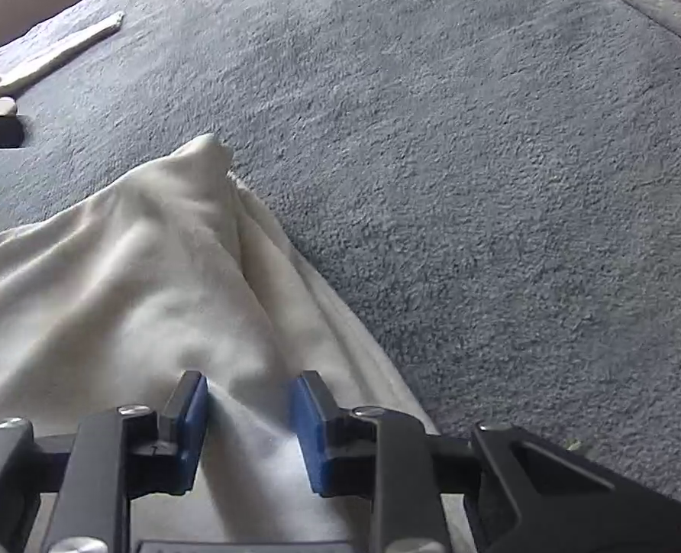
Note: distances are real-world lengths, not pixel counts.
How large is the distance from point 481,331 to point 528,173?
7.9cm

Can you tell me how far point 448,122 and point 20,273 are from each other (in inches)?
8.70

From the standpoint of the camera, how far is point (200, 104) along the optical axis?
1.213 feet

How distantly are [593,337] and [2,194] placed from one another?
417 millimetres

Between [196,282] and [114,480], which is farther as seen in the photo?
[196,282]

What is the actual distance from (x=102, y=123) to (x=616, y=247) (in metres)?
0.375

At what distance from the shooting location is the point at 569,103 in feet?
0.819

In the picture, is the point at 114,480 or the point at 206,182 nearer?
the point at 114,480

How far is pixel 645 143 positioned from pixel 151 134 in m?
0.299

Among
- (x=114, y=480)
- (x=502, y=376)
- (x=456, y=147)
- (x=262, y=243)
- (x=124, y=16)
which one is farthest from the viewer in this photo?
(x=124, y=16)

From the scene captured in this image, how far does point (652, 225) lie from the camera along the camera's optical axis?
7.46 inches

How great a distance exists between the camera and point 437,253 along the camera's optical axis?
216 mm

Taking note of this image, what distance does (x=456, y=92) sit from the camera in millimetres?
284

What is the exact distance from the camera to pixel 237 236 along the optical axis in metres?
0.211

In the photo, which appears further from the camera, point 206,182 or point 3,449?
point 206,182

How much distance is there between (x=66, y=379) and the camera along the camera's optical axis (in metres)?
0.189

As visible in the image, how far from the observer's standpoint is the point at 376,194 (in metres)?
0.249

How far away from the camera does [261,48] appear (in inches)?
15.83

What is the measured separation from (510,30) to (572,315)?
20.8 cm

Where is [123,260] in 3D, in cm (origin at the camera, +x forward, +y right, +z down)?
(21.8, -8.6, -0.6)

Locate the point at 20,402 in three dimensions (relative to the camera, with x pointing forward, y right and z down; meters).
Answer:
(0.184, -0.116, 0.048)

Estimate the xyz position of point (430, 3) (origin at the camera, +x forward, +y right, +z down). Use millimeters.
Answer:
(370, 70, -190)

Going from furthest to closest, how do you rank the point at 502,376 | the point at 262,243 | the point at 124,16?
the point at 124,16, the point at 262,243, the point at 502,376
